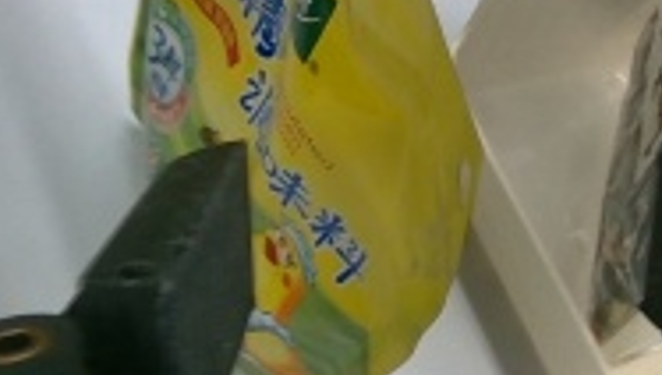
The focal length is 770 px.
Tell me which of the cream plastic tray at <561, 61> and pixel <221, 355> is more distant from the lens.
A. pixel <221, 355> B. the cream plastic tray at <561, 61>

B

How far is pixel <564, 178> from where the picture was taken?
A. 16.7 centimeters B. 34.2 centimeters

B

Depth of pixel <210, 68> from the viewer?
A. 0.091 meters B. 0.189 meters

B

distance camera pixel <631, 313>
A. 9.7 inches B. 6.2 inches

A

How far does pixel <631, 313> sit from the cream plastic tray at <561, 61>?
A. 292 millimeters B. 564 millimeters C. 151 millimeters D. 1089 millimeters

C

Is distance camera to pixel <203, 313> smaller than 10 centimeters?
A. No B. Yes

B

